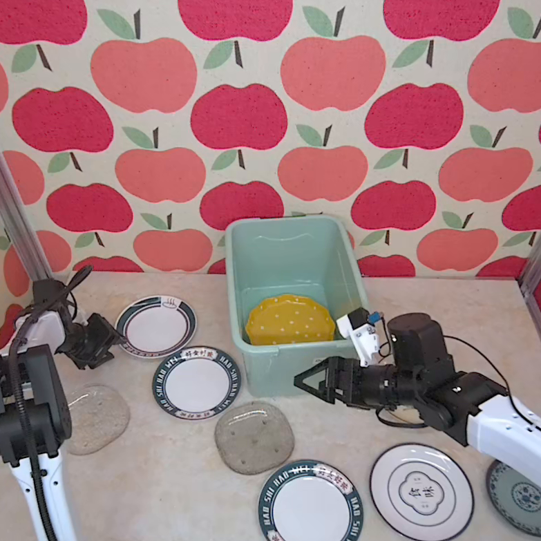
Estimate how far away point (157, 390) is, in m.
1.021
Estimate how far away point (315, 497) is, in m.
0.889
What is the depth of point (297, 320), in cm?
114.4
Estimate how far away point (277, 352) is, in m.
0.866
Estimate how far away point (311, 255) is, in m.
1.119
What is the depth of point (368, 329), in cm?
75.2
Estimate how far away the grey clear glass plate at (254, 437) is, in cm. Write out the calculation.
Edge pixels: (215, 437), (293, 437)
Actual span ≈ 14.9 cm
Apparent span = 293 − 215 = 78 px
Focal length ≈ 510 px
Depth = focal length × actual span ÷ apparent span = 510 × 14.9 ÷ 78 = 97.4 cm
